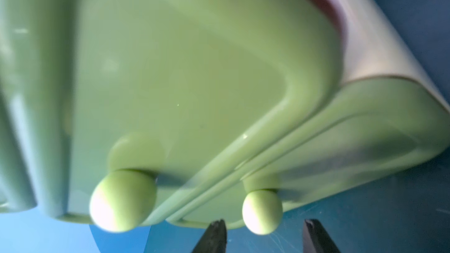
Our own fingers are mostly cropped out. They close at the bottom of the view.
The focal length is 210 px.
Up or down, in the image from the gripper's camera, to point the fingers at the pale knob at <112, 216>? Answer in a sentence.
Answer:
Judging by the wrist camera, the tool tip reaches alignment with the pale knob at <112, 216> by moving up.
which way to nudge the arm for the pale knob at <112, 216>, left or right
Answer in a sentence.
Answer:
To center on the pale knob at <112, 216>, the arm must translate left.
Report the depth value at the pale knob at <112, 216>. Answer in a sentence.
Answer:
The z-distance from the camera to the pale knob at <112, 216> is 7.1 cm.
